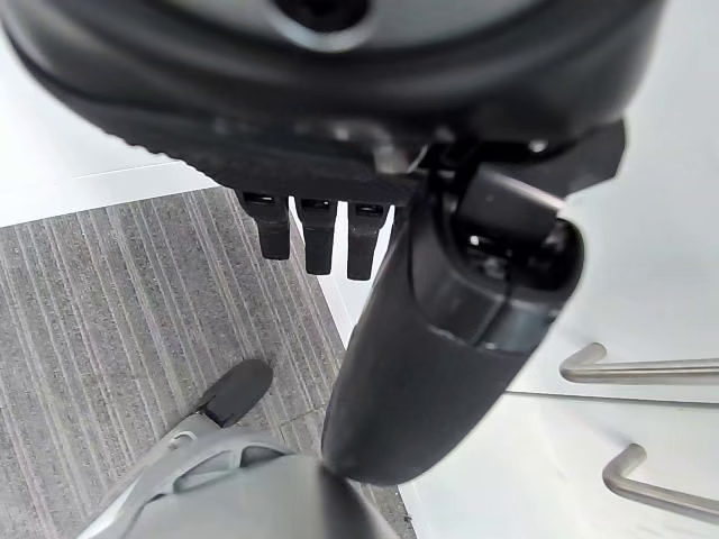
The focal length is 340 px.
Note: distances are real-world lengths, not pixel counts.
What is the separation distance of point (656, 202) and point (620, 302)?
0.050 metres

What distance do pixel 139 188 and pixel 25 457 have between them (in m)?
0.443

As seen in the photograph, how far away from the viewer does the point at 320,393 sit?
64.4cm

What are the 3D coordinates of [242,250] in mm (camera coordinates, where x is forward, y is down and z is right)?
(652, -62, -254)

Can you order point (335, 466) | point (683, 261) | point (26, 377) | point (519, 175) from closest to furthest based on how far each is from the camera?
point (519, 175) < point (335, 466) < point (683, 261) < point (26, 377)

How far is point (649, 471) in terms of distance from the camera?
0.181 metres

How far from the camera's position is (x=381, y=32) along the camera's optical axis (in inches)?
1.55

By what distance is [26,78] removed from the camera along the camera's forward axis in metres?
0.339

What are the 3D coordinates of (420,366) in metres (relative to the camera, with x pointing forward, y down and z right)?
(0.064, 0.016, 0.009)

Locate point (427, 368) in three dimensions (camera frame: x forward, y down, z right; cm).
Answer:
(6.4, 1.6, 1.0)

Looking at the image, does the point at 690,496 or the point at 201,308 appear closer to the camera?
the point at 690,496

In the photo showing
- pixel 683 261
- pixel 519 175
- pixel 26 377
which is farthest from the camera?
pixel 26 377

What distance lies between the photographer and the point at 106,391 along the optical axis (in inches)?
21.27

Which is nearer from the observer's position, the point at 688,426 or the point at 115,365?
the point at 688,426

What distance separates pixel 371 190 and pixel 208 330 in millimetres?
614

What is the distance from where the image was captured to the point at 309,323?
0.664m

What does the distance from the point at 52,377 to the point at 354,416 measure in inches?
26.37

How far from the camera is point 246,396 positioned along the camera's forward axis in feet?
1.927

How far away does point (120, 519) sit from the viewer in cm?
12.4

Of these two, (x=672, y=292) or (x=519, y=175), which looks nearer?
(x=519, y=175)

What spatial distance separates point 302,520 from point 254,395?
53.1 centimetres

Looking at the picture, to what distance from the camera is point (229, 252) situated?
64.5 centimetres

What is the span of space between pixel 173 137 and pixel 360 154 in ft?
0.096
